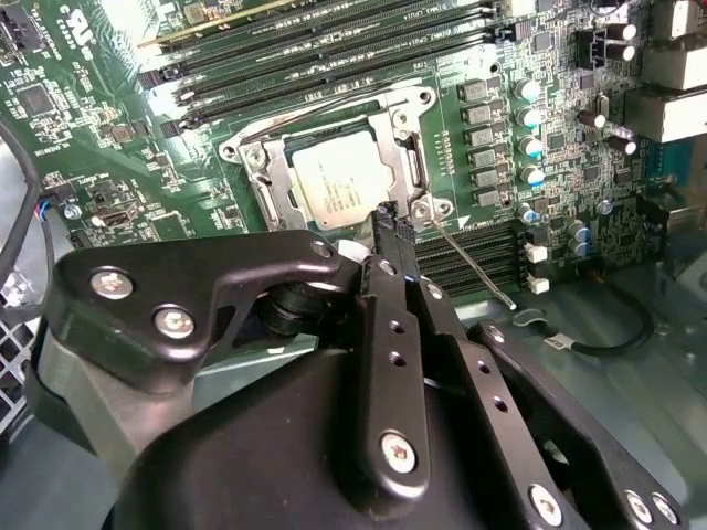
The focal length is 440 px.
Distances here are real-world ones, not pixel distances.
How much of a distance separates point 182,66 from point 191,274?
139 millimetres

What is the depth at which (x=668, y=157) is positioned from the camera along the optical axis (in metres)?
0.206

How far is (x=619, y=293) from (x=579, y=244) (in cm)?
3.1

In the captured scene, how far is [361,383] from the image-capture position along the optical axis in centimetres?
7.5

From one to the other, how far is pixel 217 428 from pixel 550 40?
20.4 cm

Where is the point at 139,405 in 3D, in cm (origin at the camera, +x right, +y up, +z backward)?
(-3.2, -2.2, -6.6)

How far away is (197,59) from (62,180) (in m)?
0.093

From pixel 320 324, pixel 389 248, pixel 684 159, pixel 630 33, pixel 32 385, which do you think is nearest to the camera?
pixel 32 385

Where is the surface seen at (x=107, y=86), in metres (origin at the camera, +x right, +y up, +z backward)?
(-0.108, 0.078, -0.191)

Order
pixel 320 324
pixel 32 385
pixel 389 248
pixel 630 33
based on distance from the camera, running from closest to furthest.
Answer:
pixel 32 385
pixel 320 324
pixel 389 248
pixel 630 33

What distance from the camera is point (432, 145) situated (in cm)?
20.9

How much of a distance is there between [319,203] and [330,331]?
10.9cm

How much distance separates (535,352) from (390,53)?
0.516 feet

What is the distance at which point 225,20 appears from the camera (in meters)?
0.179

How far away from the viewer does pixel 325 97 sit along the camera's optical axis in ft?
0.640

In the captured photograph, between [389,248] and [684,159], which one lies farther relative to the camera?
[684,159]

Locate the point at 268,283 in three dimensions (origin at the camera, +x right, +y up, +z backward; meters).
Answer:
(-0.019, -0.005, -0.099)

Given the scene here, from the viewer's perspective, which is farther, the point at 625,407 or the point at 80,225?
the point at 80,225

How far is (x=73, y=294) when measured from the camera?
66 mm

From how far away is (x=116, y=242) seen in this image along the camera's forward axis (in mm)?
229

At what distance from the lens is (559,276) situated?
24.8 centimetres

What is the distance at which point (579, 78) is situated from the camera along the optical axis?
0.196 meters

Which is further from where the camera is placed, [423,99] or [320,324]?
[423,99]
